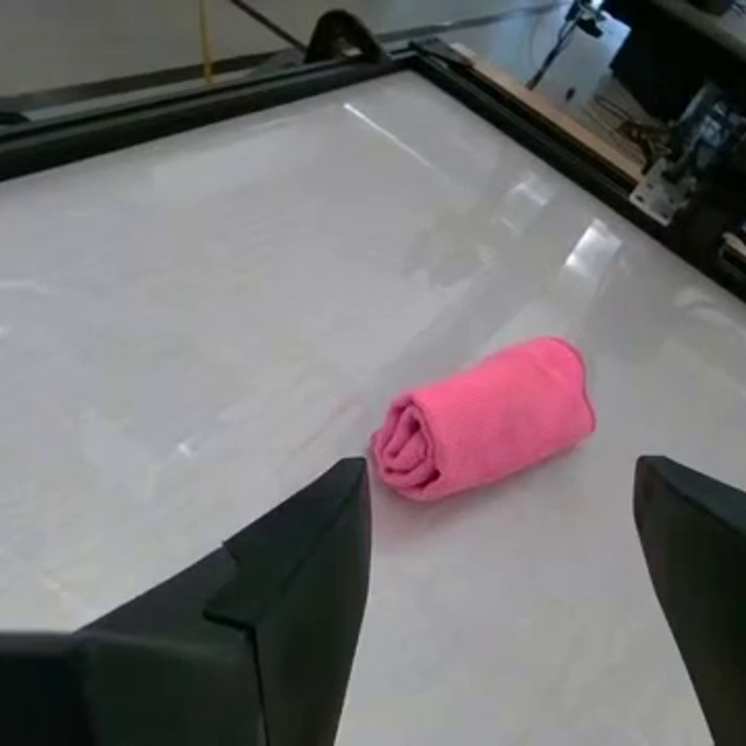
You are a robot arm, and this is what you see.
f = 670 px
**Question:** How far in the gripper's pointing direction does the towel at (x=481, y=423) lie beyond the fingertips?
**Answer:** ~0.209 m

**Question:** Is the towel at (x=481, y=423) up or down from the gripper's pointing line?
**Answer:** down

